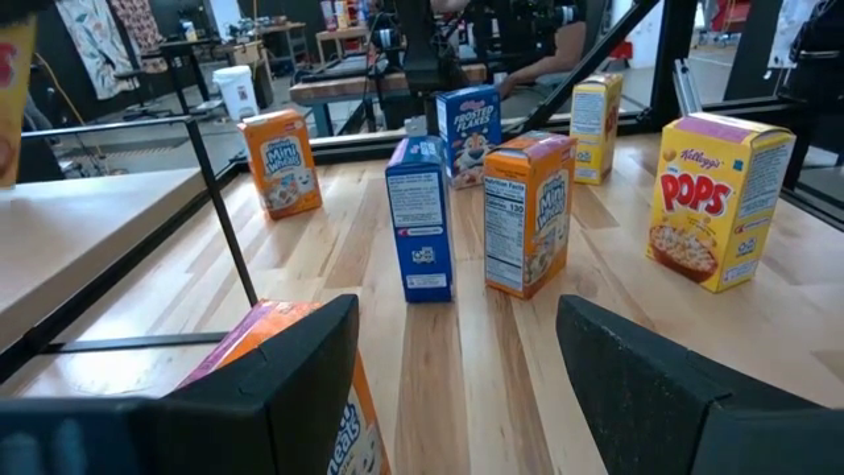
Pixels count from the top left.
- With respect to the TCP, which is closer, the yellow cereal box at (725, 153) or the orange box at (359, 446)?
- The closer one is the orange box.
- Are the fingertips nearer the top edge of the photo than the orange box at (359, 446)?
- Yes.
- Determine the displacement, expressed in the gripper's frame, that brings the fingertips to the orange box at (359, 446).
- Move 40 mm left, 96 mm down and 51 mm forward.
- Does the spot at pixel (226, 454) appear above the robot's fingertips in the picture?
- No.
